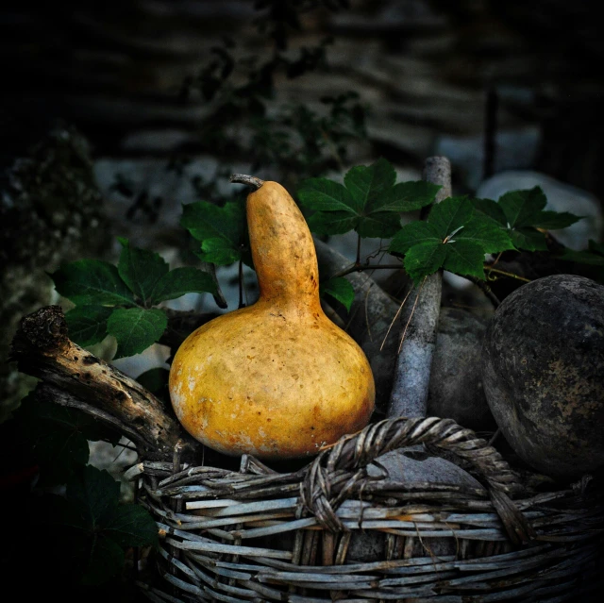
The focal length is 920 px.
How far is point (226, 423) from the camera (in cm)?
84.8
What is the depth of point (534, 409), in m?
0.85
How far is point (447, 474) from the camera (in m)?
0.83
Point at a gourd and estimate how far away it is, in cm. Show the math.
Position in the image: (272, 353)
Endpoints: (266, 458), (283, 189)
Apparent size = sqrt((283 - 266)**2 + (458 - 189)**2) = 270 px
True size ~ 25.4 cm
Distance = focal length * true size / apparent size = 920 * 25.4 / 270 = 86.5 cm
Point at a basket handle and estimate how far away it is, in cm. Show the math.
Position in the image: (406, 438)
Endpoints: (313, 462), (513, 472)
Apparent size = sqrt((513 - 313)**2 + (472 - 462)**2) = 200 px
True size ~ 17.4 cm
Distance = focal length * true size / apparent size = 920 * 17.4 / 200 = 80.0 cm
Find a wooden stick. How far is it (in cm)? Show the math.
Position in the image: (421, 323)
Endpoints: (408, 415), (444, 157)
Apparent size = sqrt((444 - 408)**2 + (415 - 157)**2) = 260 px
True size ~ 27.1 cm
Distance = focal length * true size / apparent size = 920 * 27.1 / 260 = 95.9 cm
